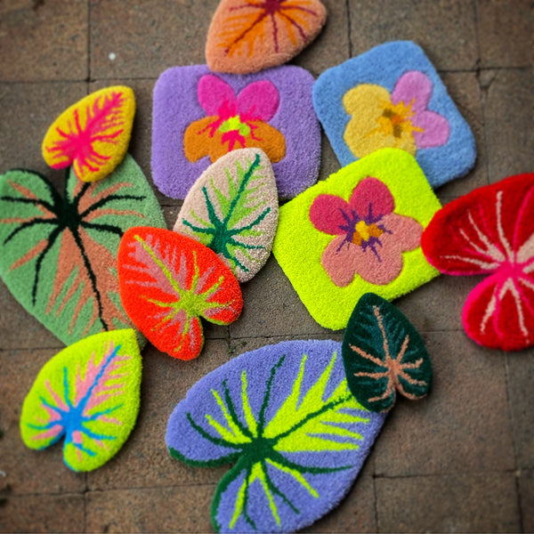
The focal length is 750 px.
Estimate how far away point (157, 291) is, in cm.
109.8
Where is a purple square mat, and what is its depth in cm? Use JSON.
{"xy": [234, 125], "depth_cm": 115.2}
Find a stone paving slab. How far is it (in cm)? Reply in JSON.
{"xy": [448, 503], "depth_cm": 108.1}
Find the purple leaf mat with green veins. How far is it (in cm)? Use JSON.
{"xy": [275, 435], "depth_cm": 108.0}
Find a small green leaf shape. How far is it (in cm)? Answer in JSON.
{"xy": [86, 400], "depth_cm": 108.8}
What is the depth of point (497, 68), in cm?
116.9
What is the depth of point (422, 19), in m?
1.183
